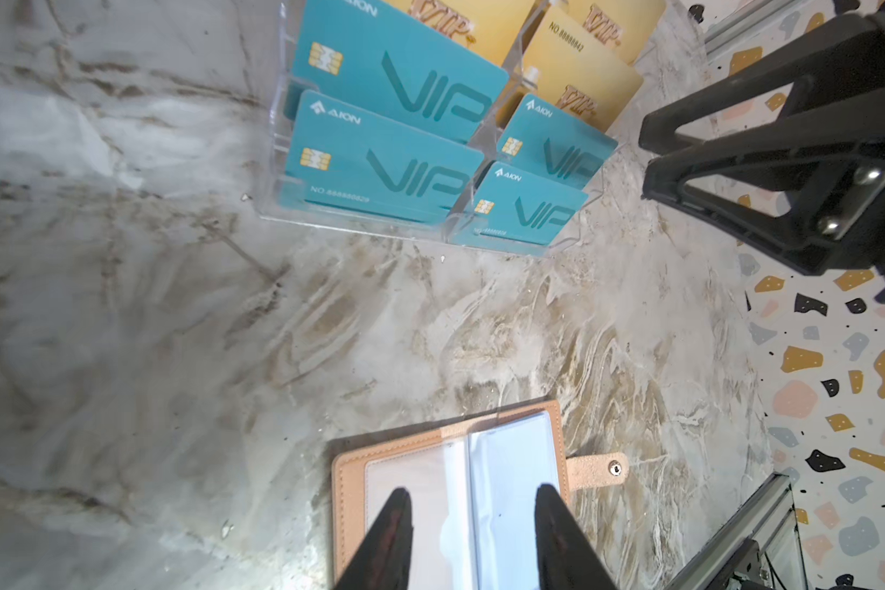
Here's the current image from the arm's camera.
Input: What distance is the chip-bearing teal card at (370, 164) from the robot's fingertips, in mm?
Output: My estimate: 138 mm.
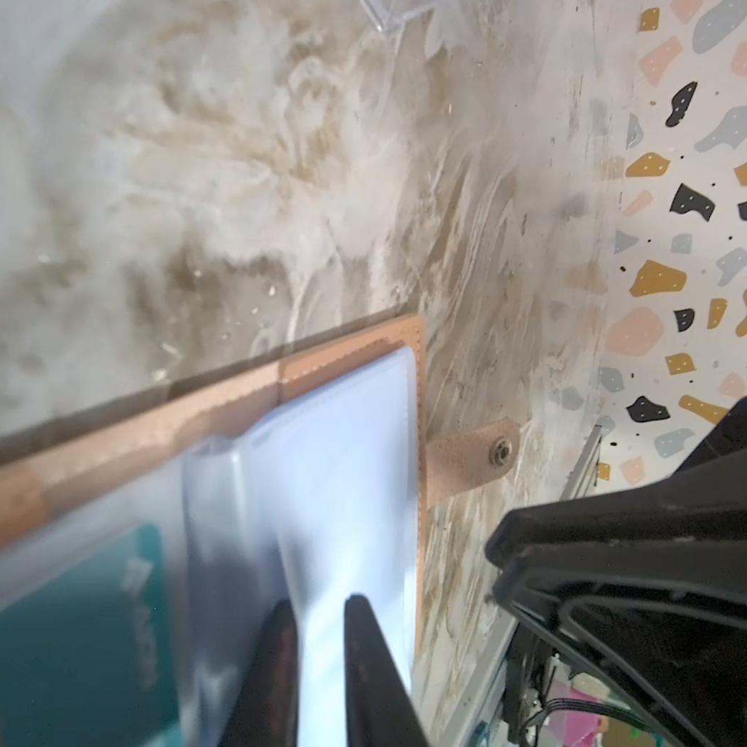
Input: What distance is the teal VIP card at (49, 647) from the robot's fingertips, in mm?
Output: My estimate: 54 mm.
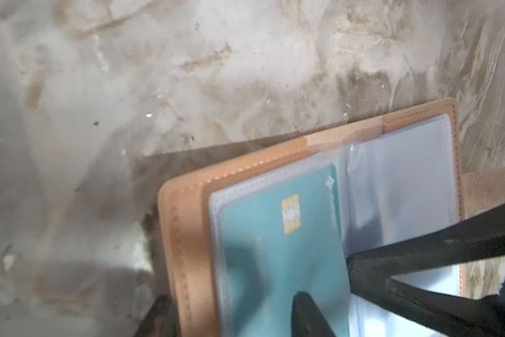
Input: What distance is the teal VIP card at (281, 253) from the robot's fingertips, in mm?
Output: My estimate: 26 mm.
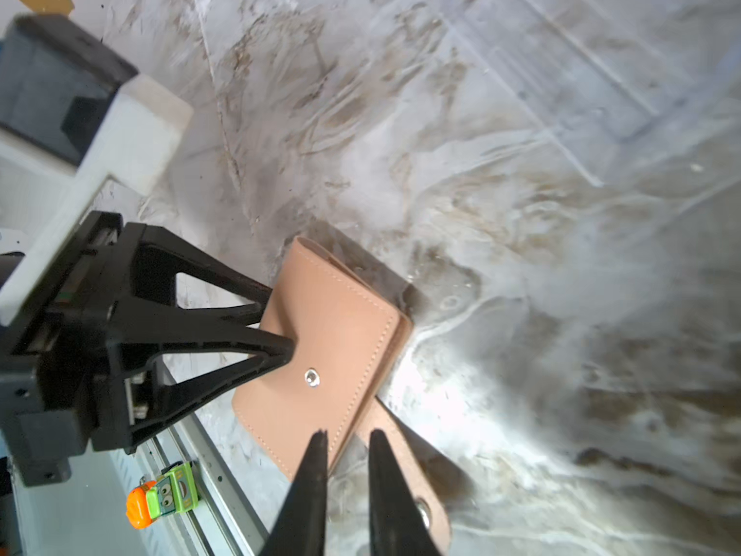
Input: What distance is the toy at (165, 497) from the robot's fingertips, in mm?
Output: My estimate: 218 mm.
